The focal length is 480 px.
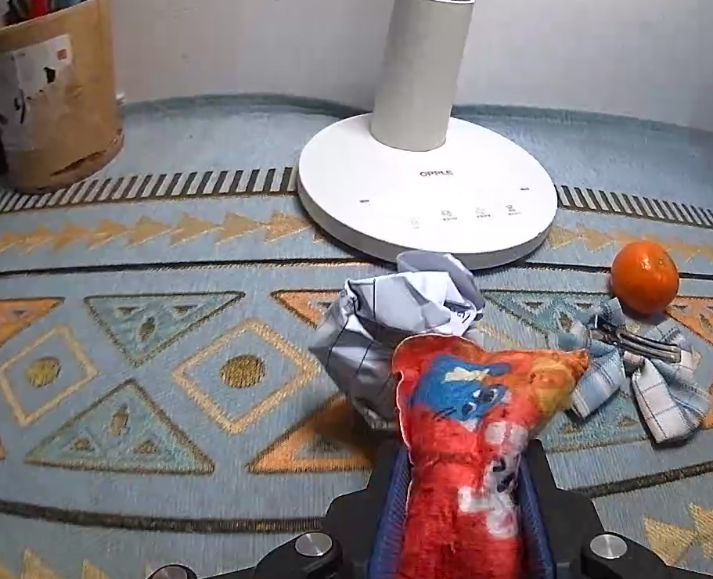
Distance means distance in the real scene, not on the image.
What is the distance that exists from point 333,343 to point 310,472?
5.4 cm

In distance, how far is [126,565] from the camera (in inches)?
5.33

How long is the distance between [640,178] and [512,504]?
1.146 ft

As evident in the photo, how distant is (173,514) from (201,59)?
31.1 centimetres

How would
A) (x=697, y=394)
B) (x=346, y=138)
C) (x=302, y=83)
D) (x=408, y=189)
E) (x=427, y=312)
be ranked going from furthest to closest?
(x=302, y=83) > (x=346, y=138) > (x=408, y=189) > (x=697, y=394) > (x=427, y=312)

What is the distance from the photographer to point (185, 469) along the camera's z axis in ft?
0.538

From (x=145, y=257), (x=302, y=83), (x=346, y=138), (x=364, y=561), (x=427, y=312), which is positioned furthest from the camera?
(x=302, y=83)

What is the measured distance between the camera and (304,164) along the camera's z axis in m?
0.277

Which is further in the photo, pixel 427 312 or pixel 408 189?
pixel 408 189

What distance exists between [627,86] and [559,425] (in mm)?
314

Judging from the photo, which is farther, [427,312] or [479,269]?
[479,269]

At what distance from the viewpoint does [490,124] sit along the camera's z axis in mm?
357

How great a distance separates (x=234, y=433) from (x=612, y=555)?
14.4cm

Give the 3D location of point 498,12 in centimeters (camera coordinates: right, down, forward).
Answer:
(9.3, -20.7, 30.2)

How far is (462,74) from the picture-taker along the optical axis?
0.340 m

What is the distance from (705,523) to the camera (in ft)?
0.475

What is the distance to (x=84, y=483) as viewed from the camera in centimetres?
15.5

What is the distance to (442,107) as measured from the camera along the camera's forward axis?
0.284 metres

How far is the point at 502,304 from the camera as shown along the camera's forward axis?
9.09 inches

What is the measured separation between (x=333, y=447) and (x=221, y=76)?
0.293 m

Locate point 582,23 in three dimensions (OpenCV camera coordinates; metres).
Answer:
(0.162, -0.213, 0.302)

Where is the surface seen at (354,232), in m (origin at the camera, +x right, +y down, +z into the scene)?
(-0.001, -0.028, 0.240)

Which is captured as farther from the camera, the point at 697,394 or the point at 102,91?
the point at 102,91
